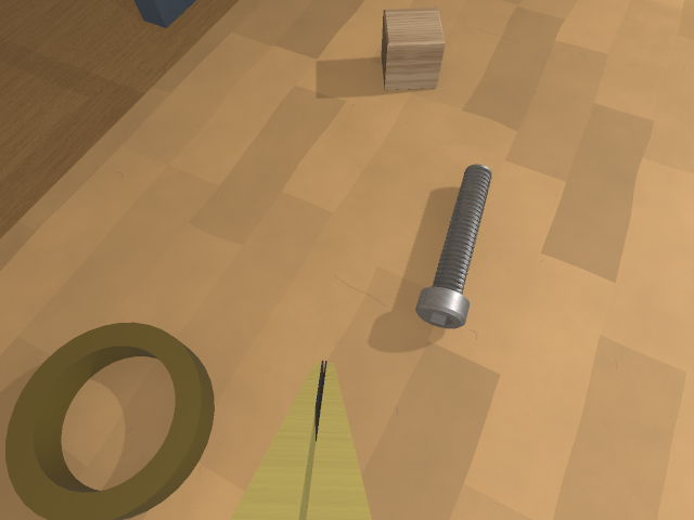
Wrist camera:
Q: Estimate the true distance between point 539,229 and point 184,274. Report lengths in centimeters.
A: About 25.4 centimeters.
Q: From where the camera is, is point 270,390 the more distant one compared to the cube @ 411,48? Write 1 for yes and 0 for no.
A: 0
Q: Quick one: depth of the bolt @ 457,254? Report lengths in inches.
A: About 10.8 inches.
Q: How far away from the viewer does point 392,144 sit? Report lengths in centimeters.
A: About 34.8 centimeters.
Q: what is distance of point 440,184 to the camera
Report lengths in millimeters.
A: About 328 millimeters.
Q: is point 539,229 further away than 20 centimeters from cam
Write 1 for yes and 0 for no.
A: 1
